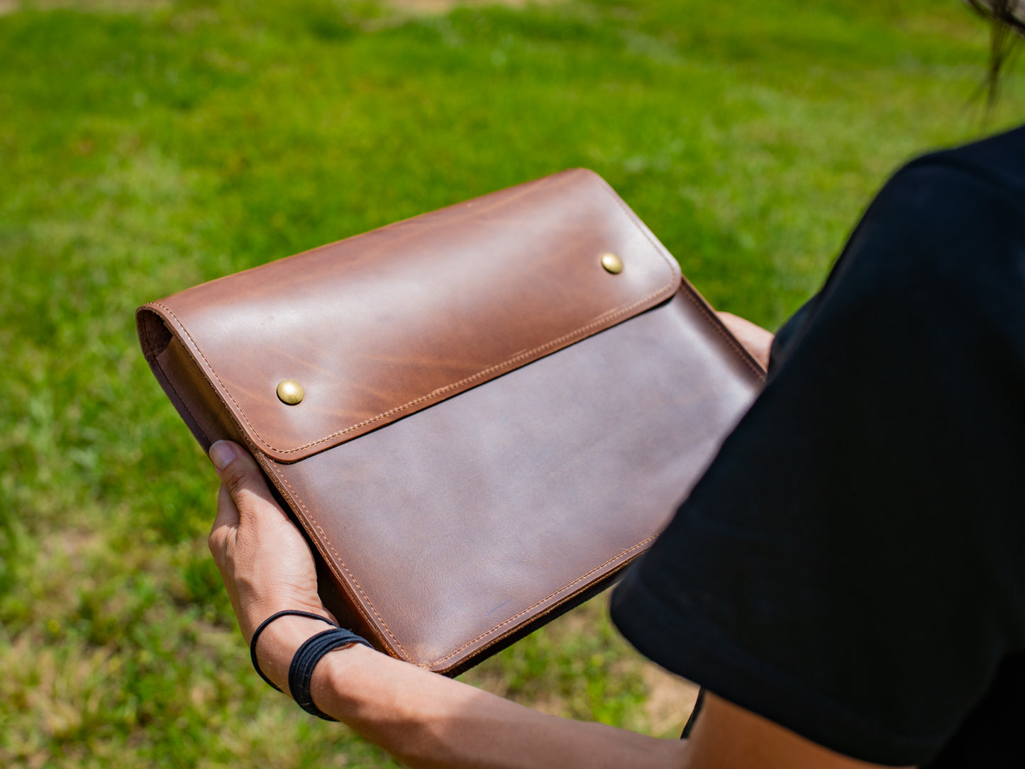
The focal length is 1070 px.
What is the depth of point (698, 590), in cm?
38.4
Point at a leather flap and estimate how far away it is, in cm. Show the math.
Location: (412, 308)
Endpoints: (150, 358), (654, 239)
Apparent size = sqrt((654 - 150)**2 + (358 - 239)**2) = 518 px
Actual size ~ 32.8 cm
Depth = focal length * actual size / apparent size = 1070 * 32.8 / 518 = 67.8 cm
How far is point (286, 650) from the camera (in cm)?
56.4
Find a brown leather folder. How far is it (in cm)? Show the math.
Location: (464, 406)
Endpoints: (182, 416), (757, 391)
Apparent size = sqrt((757 - 182)**2 + (416 - 391)**2) = 576 px
Actual size ~ 35.1 cm
Depth = focal length * actual size / apparent size = 1070 * 35.1 / 576 = 65.2 cm
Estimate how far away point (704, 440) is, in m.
0.704
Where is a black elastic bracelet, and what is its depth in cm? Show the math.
Location: (311, 662)
Endpoints: (295, 702), (336, 628)
Apparent size = sqrt((336 - 295)**2 + (702 - 628)**2) = 85 px
Actual size ~ 4.4 cm
Depth = focal length * actual size / apparent size = 1070 * 4.4 / 85 = 55.4 cm
